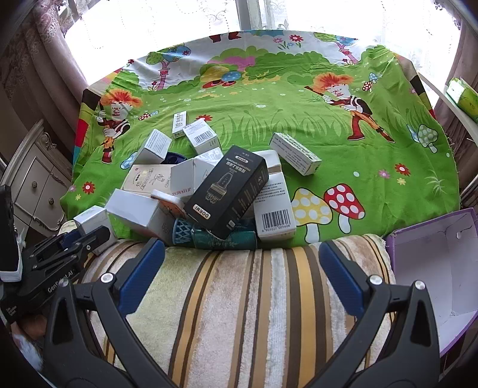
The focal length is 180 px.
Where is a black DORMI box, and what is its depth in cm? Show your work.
Position in the image: (227, 191)
Edge pixels: (200, 228), (255, 153)
Apparent size = sqrt((255 - 200)**2 + (228 - 153)**2) = 93 px
Actual size ~ 8.4 cm
Depth = focal length * actual size / apparent size = 180 * 8.4 / 93 = 16.3 cm
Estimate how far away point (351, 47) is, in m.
0.39
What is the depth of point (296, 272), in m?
0.13
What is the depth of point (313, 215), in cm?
21.6
